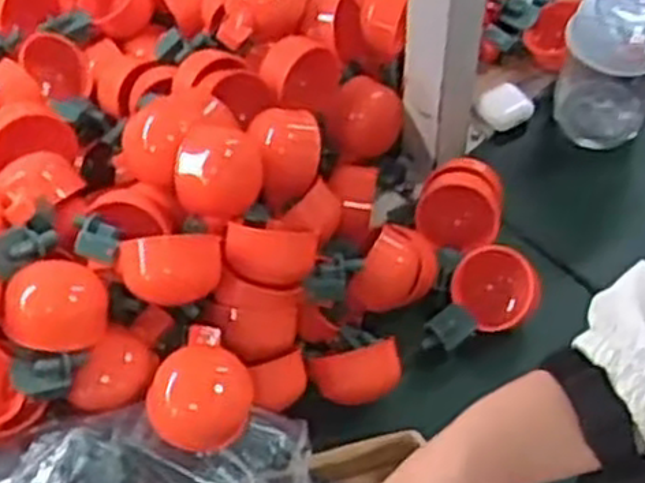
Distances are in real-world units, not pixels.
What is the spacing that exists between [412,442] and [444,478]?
0.616 feet

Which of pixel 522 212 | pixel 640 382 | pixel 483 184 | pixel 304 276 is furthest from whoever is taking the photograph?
pixel 522 212

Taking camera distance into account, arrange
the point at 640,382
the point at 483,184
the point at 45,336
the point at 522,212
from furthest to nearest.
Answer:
the point at 522,212, the point at 483,184, the point at 45,336, the point at 640,382

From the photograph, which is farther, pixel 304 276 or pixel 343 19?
pixel 343 19

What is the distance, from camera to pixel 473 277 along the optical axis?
73.9cm

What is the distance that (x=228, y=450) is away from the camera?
0.608m

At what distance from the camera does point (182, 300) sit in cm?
62.3

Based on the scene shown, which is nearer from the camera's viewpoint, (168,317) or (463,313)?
(168,317)

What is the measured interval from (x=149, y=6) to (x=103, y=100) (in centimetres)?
10.0

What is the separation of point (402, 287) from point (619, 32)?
0.253 m

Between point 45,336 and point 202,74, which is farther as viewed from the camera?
point 202,74

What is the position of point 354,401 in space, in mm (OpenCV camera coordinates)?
(23, 113, 680)

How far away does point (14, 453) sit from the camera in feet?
1.965

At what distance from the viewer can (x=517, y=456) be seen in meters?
0.478

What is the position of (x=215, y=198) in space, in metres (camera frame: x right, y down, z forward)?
(-0.071, -0.029, 0.659)

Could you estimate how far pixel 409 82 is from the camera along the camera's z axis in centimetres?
75.0

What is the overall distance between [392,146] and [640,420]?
37.8 centimetres

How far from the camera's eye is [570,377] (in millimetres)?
483

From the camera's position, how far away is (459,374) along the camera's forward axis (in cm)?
70.9

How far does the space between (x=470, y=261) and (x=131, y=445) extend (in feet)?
0.959

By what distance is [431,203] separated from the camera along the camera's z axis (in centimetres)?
73.7

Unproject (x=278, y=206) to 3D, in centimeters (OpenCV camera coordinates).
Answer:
(-3.2, -2.5, 70.9)

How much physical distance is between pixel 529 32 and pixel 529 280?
279 mm
